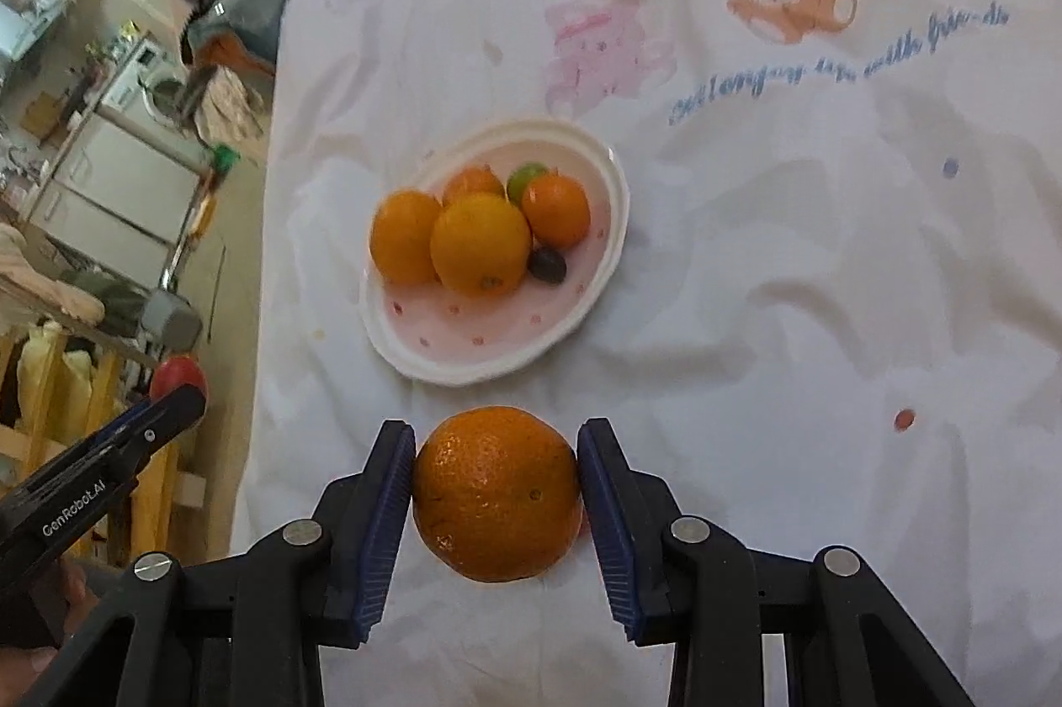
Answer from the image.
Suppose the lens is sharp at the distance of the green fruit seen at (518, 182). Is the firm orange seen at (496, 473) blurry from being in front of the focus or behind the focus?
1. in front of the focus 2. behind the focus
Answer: 1. in front of the focus
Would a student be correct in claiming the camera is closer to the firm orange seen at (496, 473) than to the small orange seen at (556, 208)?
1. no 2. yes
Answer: 2. yes
